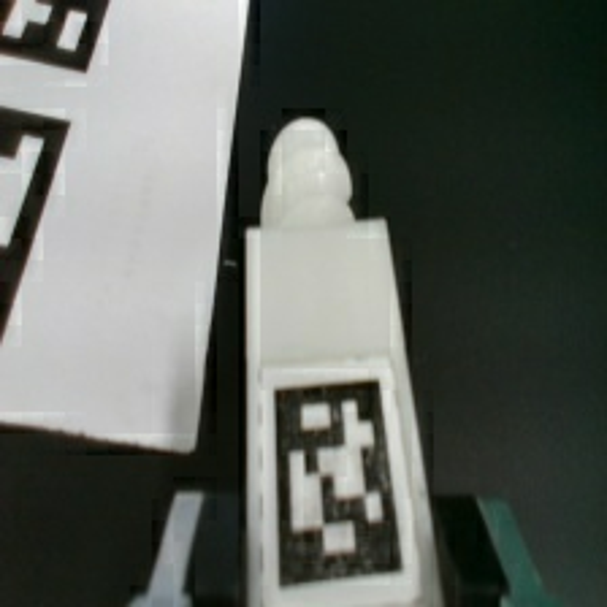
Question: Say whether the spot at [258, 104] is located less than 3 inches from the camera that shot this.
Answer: Nope.

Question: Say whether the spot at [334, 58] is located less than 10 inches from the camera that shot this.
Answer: Yep.

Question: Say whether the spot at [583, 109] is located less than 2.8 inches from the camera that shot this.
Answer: Nope.

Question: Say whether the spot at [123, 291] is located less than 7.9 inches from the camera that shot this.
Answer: Yep.

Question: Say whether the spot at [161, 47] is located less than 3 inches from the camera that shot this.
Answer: Nope.

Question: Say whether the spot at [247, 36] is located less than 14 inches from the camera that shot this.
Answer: Yep.

